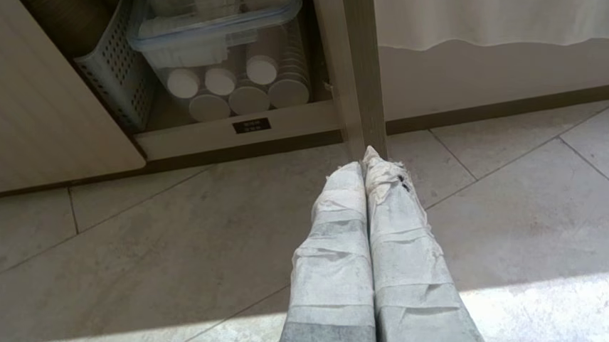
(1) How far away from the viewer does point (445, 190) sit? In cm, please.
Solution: 84.7 cm
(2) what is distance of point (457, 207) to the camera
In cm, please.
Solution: 82.0 cm
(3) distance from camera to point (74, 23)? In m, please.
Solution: 0.840 m
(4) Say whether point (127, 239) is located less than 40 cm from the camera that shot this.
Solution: Nope
